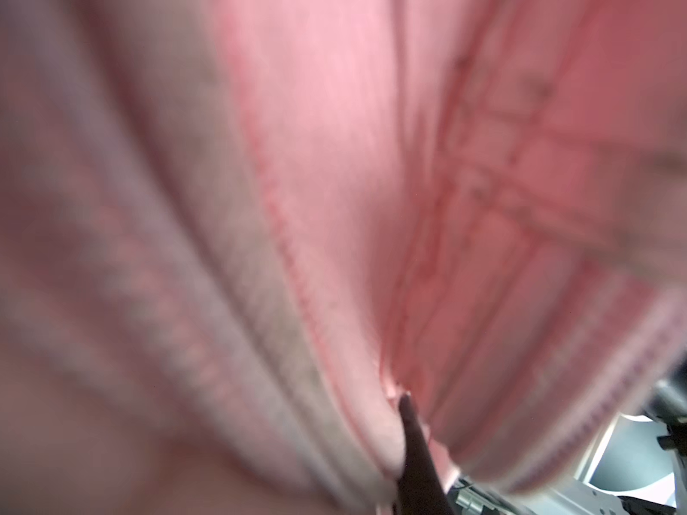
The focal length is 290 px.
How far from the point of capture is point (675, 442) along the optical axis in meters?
0.199

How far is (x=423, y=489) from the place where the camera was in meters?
0.059

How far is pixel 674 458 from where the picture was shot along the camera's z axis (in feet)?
0.671

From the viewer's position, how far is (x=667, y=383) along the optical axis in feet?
0.607
